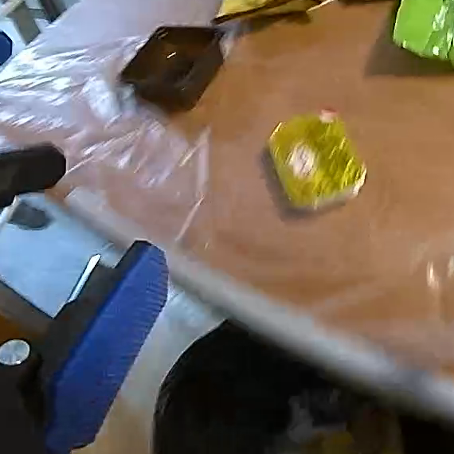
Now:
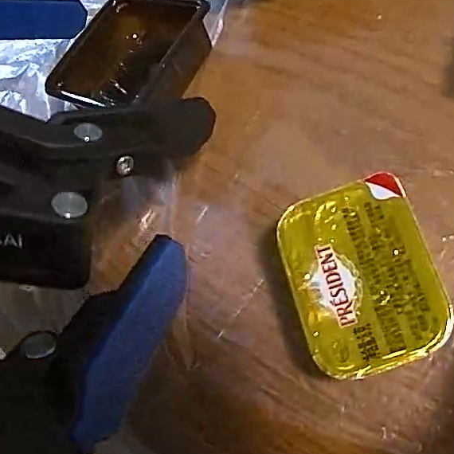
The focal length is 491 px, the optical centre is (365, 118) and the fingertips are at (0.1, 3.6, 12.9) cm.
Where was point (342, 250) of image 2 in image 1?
[306, 145]
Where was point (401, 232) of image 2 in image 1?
[337, 134]
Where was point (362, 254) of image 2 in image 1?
[317, 147]
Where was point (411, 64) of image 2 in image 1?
[348, 60]
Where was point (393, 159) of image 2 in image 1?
[336, 108]
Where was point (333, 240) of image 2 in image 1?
[302, 141]
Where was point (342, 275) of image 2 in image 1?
[306, 157]
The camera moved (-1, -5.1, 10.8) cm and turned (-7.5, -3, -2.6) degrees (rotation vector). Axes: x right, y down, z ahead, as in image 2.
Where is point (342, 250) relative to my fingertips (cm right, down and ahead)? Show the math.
Same point in image 1: (306, 145)
Lens distortion: small
Corrected for the turn = (306, 145) rotated by (7.5, 3, 2.6) degrees = (332, 79)
Shift in y = 79 - 250 = -171 px
Pixels from centre = 79 - 118 = -39 px
Depth = (focal length * move down - pixels from centre * move ahead) / shift = (491 * (-5.1) - (-39) * 10.8) / (-171) = (-2504.1 - (-421.2)) / (-171) = -2082.9 / (-171) = 12.2 cm
Right of the camera = (x - centre x) * depth / focal length = (342 - 365) * 12.2 / 491 = -0.6 cm
Down from the camera = (y - centre y) * depth / focal length = (250 - 118) * 12.2 / 491 = 3.3 cm
From the fingertips = (right, down, depth) - fingertips = (-0.6, 3.3, 12.2) - (0.1, 3.6, 12.9) = (-0.7, -0.3, -0.7) cm
Is that point where the fingertips would close? yes
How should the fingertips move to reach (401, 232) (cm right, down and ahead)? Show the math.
Same point in image 1: (337, 134)
Lens distortion: small
Corrected for the turn = (337, 134) rotated by (7.5, 3, 2.6) degrees = (363, 69)
Shift in y = 69 - 232 = -163 px
Pixels from centre = 69 - 118 = -49 px
Depth = (focal length * move down - pixels from centre * move ahead) / shift = (491 * (-5.1) - (-49) * 10.8) / (-163) = (-2504.1 - (-529.2)) / (-163) = -1974.9 / (-163) = 12.1 cm
Right of the camera = (x - centre x) * depth / focal length = (401 - 365) * 12.1 / 491 = 0.9 cm
Down from the camera = (y - centre y) * depth / focal length = (232 - 118) * 12.1 / 491 = 2.8 cm
From the fingertips = (right, down, depth) - fingertips = (0.9, 2.8, 12.1) - (0.1, 3.6, 12.9) = (0.8, -0.8, -0.8) cm
Is that point where the fingertips would close? yes
